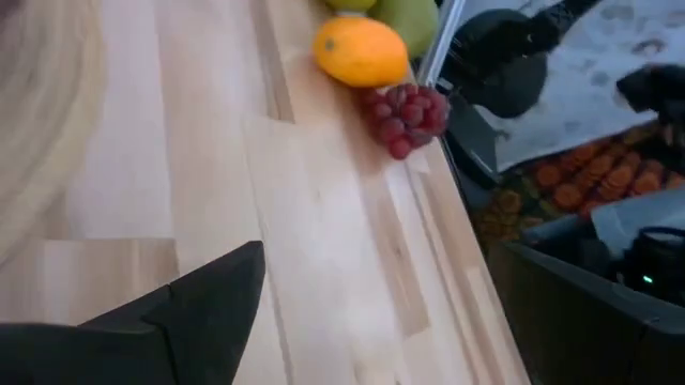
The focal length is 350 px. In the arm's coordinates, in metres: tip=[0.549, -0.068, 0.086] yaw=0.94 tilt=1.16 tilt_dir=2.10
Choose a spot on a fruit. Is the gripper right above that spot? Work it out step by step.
Fruit: pixel (360, 48)
Spot straight below the gripper: (243, 318)
Error right in the image: about 0.031 m
Error up in the image: about 0.201 m
Image right, in the arm's axes = (cos(yaw), sin(yaw)) = (cos(0.94), sin(0.94)) = (0.590, 0.808)
Image up, in the arm's axes = (-sin(yaw), cos(yaw)) = (-0.808, 0.590)
Move = error right * image right + error up * image up = 0.031 * (0.590, 0.808) + 0.201 * (-0.808, 0.590) = (-0.144, 0.144) m
Target = tip + move = (0.549, -0.068) + (-0.144, 0.144) = (0.405, 0.076) m
Length of the move = sqrt((-0.144)^2 + 0.144^2) = 0.204 m
Lined up (within 0.02 m)? 0.204 >= 0.02, so no
